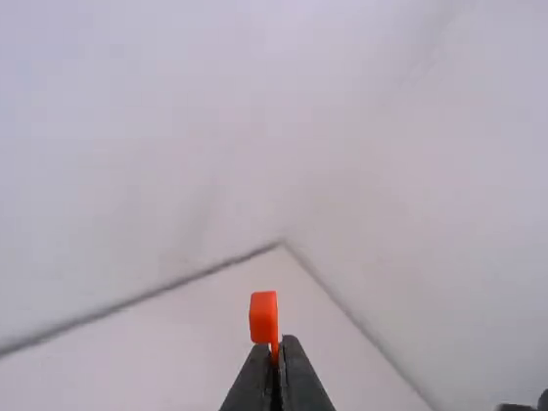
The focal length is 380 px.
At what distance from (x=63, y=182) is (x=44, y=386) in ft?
0.980

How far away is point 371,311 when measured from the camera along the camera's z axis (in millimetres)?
988

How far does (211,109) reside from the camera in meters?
0.502

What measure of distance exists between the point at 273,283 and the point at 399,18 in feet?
2.063

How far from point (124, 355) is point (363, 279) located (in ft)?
2.016

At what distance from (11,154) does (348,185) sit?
0.765 meters

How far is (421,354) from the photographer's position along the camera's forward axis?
92.4cm

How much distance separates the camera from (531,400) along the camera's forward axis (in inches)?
31.29

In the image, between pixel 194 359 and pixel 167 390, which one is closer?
pixel 167 390

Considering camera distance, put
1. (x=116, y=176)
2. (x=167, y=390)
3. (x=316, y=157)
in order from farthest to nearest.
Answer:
(x=316, y=157)
(x=167, y=390)
(x=116, y=176)

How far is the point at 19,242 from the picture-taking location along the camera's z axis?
0.419 metres

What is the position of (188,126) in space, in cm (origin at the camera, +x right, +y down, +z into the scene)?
(-11.0, -10.1, 49.5)

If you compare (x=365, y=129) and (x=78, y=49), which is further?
(x=365, y=129)

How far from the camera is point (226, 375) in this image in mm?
676

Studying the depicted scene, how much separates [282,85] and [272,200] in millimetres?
324

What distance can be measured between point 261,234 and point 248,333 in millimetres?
260

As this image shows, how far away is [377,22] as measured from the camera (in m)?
0.632

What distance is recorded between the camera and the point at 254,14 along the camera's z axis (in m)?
0.443

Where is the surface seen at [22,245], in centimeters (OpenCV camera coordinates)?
(-28.2, 4.4, 42.3)

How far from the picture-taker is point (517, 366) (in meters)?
0.806

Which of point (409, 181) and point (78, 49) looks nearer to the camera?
point (78, 49)

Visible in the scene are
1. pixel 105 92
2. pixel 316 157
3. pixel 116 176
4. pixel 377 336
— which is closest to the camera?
pixel 105 92

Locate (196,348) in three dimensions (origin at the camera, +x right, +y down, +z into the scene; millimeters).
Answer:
(-141, 260, 683)
